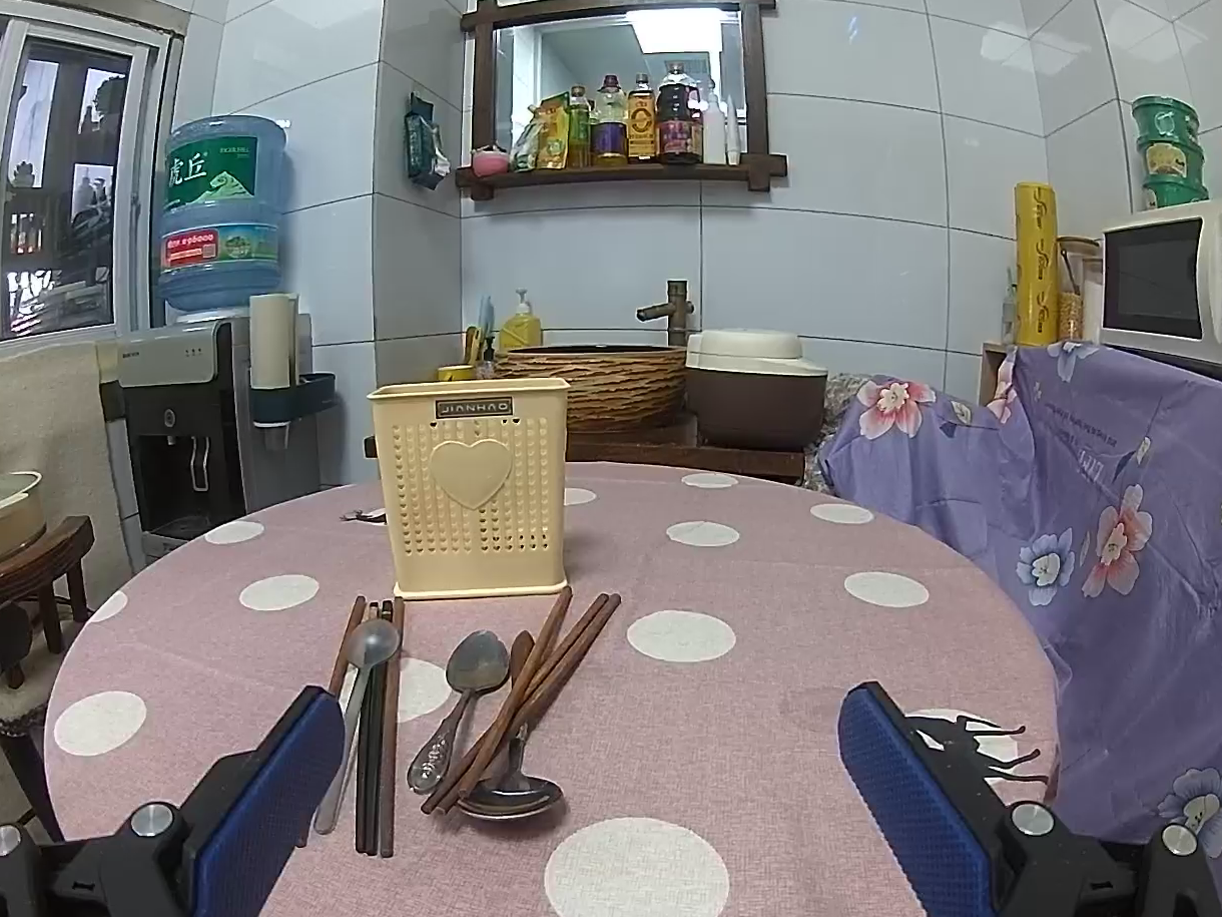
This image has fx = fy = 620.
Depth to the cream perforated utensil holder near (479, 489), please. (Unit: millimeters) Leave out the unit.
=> 433
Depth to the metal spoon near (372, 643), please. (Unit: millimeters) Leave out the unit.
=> 349
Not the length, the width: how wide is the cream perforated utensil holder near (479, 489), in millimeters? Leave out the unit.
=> 130
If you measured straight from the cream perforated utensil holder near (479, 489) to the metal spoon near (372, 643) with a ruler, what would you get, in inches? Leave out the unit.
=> 5.4
